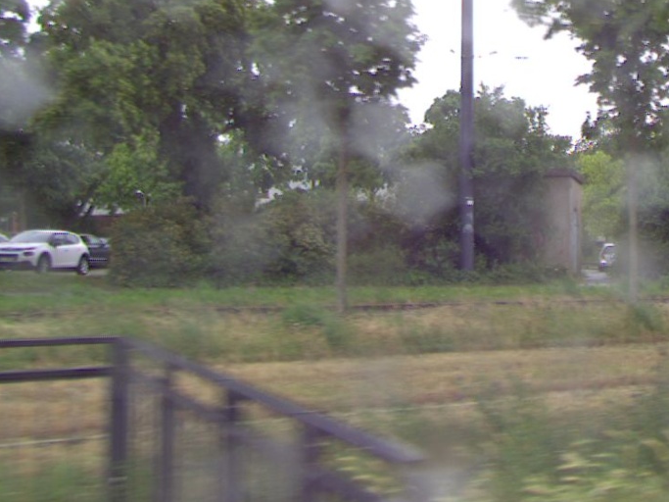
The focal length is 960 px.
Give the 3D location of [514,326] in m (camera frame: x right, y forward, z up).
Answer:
(2.54, 13.39, -1.02)

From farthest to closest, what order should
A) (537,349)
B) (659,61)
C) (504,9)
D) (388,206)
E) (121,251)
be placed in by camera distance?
(388,206) > (121,251) > (659,61) > (537,349) > (504,9)

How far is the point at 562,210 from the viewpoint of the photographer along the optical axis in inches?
1153

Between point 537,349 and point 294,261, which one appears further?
point 294,261

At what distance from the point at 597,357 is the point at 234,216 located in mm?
16742

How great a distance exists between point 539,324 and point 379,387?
215 inches

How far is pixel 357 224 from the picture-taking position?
2801 centimetres

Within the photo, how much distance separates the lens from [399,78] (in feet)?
44.8

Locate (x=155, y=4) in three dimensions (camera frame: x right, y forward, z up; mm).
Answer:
(-3994, 22395, 5363)

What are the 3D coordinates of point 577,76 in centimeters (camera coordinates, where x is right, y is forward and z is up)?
(461, 1779, 317)

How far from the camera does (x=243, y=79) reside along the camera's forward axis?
81.4ft

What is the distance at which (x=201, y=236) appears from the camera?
25.0m

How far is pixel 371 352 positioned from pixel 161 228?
14.2 meters

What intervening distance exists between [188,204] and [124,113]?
3.56m

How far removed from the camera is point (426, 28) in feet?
47.4

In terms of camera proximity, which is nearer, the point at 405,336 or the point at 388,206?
the point at 405,336

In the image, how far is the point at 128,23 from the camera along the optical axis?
1067 inches

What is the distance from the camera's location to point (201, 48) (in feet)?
82.8

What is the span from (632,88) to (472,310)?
5.09 metres

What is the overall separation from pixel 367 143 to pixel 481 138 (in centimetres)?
1358

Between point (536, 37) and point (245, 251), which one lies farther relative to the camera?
point (245, 251)

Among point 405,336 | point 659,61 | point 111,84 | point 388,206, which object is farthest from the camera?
point 388,206

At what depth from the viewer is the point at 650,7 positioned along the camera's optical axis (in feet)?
18.8
